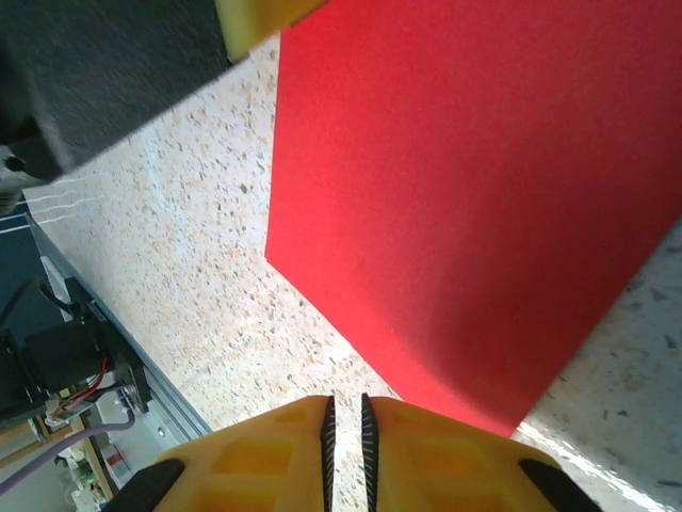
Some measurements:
Question: Which has the larger distance to the camera, the spot at 435,84 or the spot at 351,424?
Answer: The spot at 351,424

Question: Which has the larger distance to the camera, the spot at 188,43 or the spot at 190,368?
Answer: The spot at 190,368

Question: Which has the larger distance to the camera, the spot at 562,169 or the spot at 471,363?
Answer: The spot at 471,363

Question: How much distance lies between the spot at 190,368 and the spot at 435,84, point to point? Measure in centimetres.
Answer: 24.5 cm

Question: What's the z-distance of the spot at 497,368 from the camera? Measure in centimetres.
Answer: 9.4 cm

Question: The spot at 351,424 to the spot at 471,363, how far? Measure in centimetres.
Answer: 6.6 cm

Question: What's the distance between the spot at 562,169 and the spot at 497,368? Measure in centimetres.
Answer: 4.7 cm

